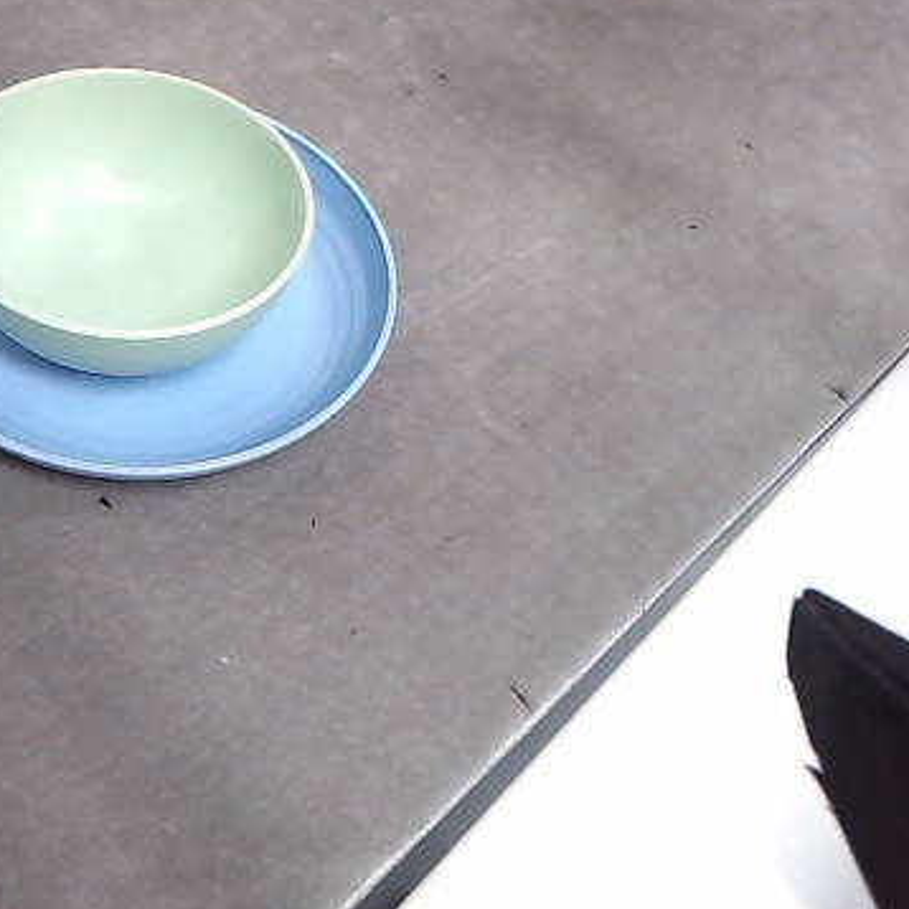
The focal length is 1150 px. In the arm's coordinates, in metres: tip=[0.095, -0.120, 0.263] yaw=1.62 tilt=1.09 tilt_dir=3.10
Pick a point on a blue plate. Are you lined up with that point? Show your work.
Blue plate: pixel (227, 412)
Spot straight below the gripper: below the image
Error right in the image ~ -0.015 m
Error up in the image ~ 0.210 m
Image right, in the arm's axes = (cos(yaw), sin(yaw)) = (cos(1.62), sin(1.62)) = (-0.049, 0.999)
Image up, in the arm's axes = (-sin(yaw), cos(yaw)) = (-0.999, -0.049)
Move = error right * image right + error up * image up = -0.015 * (-0.049, 0.999) + 0.210 * (-0.999, -0.049) = (-0.209, -0.025) m
Goal = tip + move = (0.095, -0.120) + (-0.209, -0.025) = (-0.114, -0.145) m
Distance to move = sqrt((-0.209)**2 + (-0.025)**2) = 0.210 m
Lined up (within 0.02 m)? 0.210 >= 0.02, so no
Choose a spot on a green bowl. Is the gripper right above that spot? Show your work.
Green bowl: pixel (120, 212)
Spot straight below the gripper: below the image
Error right in the image ~ -0.067 m
Error up in the image ~ 0.307 m
Image right, in the arm's axes = (cos(yaw), sin(yaw)) = (cos(1.62), sin(1.62)) = (-0.049, 0.999)
Image up, in the arm's axes = (-sin(yaw), cos(yaw)) = (-0.999, -0.049)
Move = error right * image right + error up * image up = -0.067 * (-0.049, 0.999) + 0.307 * (-0.999, -0.049) = (-0.303, -0.082) m
Goal = tip + move = (0.095, -0.120) + (-0.303, -0.082) = (-0.208, -0.202) m
Distance to move = sqrt((-0.303)**2 + (-0.082)**2) = 0.314 m
Lined up (within 0.02 m)? 0.314 >= 0.02, so no
